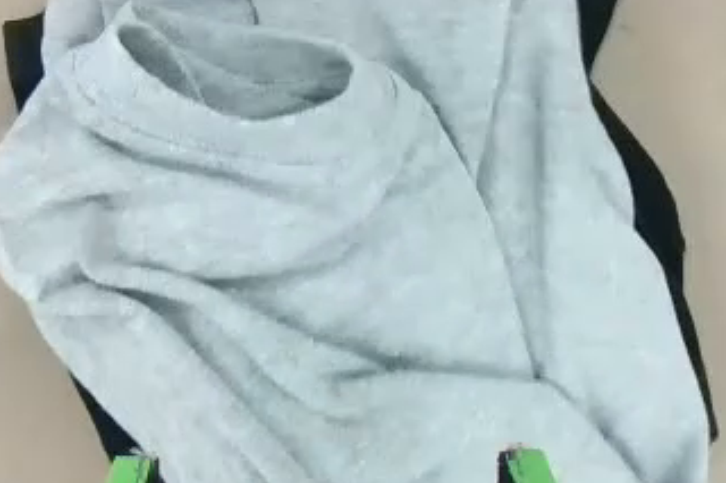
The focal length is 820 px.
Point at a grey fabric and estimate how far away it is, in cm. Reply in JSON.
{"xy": [305, 191], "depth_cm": 22.5}
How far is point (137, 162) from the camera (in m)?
0.230
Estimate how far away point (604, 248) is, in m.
0.249
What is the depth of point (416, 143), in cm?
23.3
